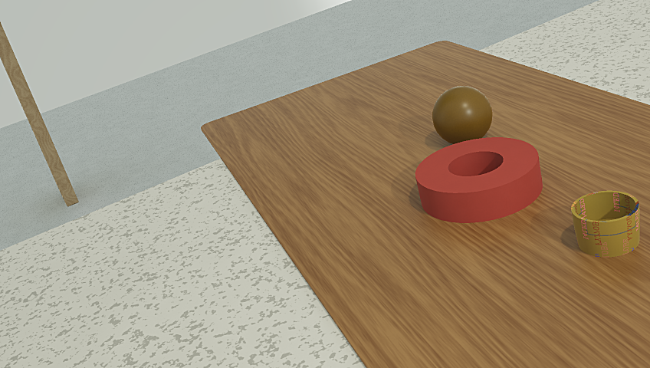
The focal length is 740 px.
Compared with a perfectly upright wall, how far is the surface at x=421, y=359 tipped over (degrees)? 90
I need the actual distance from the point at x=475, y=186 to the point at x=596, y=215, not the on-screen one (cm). 6.5
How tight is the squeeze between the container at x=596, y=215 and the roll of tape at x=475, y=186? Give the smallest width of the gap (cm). 4.2
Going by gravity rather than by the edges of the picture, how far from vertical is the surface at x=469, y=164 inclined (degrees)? 0
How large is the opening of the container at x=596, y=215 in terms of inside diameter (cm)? 2.7
